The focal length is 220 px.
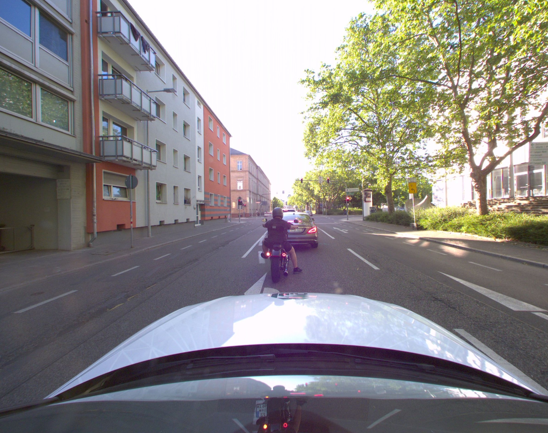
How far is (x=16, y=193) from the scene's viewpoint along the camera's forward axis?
9.67 meters

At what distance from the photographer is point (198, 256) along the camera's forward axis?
7981 millimetres

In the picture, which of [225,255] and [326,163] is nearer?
[225,255]

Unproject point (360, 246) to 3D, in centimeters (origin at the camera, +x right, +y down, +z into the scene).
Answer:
(348, 120, 879)

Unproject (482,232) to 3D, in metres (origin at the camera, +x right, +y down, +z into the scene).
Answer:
(9.49, 0.71, 9.58)

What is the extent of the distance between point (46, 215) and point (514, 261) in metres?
16.8

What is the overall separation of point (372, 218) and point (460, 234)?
12.6 metres

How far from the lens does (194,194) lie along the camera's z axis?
2016 centimetres

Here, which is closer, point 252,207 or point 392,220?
point 392,220

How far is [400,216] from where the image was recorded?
675 inches

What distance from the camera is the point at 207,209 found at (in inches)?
925

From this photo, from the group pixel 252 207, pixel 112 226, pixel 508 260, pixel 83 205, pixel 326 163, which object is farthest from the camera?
pixel 252 207

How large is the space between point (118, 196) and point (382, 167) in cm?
2028

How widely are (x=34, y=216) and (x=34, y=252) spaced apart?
162 cm

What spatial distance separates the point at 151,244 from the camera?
36.6 ft

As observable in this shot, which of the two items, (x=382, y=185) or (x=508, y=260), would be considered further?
(x=382, y=185)

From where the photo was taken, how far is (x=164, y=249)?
10126 millimetres

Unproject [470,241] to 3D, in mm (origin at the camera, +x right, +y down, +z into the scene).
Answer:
(8518, 1042, 9189)

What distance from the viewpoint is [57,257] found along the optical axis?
27.3ft

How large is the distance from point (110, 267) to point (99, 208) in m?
4.85

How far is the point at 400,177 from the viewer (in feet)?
74.7

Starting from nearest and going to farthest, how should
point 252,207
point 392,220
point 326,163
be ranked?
point 392,220, point 326,163, point 252,207

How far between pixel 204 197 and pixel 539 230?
889 inches
